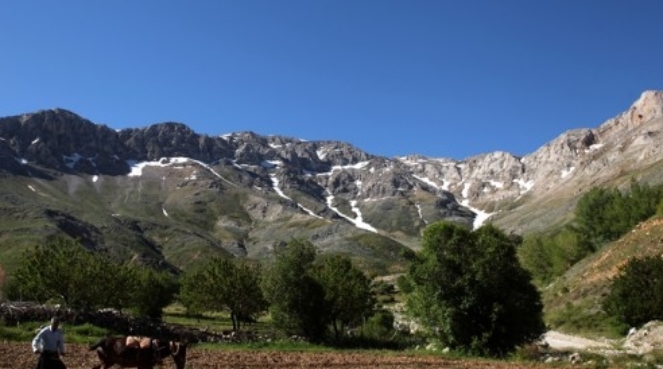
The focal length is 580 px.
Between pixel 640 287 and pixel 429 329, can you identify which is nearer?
pixel 429 329

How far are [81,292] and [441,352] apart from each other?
32070mm

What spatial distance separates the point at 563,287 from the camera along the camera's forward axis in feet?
230

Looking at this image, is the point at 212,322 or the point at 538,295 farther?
the point at 212,322

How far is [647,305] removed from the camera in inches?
1811

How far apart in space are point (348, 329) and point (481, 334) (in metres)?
25.1

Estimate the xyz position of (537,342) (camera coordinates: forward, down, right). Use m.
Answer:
(43.34, 11.77, 15.16)

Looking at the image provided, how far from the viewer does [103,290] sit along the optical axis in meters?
51.6

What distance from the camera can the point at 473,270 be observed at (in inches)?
1475

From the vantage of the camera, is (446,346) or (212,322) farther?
(212,322)

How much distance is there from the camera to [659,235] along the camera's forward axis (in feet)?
203

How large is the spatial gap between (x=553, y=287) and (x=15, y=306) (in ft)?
206

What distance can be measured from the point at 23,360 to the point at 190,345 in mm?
13741

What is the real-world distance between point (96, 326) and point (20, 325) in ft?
15.8

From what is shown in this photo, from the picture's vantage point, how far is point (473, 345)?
36.1 metres

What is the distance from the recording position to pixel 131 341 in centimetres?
1662

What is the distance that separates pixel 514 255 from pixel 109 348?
28.4 m

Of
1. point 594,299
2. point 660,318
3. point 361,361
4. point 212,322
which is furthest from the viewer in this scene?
point 212,322

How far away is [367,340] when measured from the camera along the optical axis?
4559 centimetres

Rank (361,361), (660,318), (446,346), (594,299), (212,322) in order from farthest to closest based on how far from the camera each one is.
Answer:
(212,322) → (594,299) → (660,318) → (446,346) → (361,361)

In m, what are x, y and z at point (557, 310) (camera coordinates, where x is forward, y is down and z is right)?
(61.95, 13.35, 23.70)

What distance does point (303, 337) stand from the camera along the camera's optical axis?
46.1m

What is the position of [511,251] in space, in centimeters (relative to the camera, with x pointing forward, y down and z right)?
(3876, 444, 1182)
